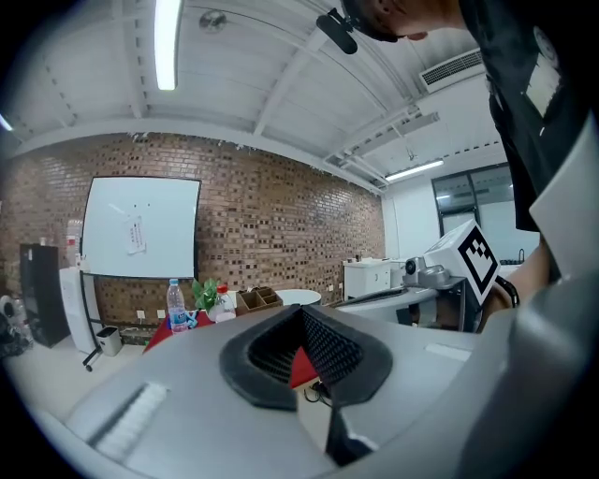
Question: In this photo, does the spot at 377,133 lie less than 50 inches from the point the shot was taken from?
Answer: No

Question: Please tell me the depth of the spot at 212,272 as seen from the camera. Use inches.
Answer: 54.9

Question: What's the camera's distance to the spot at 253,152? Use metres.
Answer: 1.738

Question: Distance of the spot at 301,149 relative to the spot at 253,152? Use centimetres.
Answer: 102.5

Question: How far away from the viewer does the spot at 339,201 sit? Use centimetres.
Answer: 257.6

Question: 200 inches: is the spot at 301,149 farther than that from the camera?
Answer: No

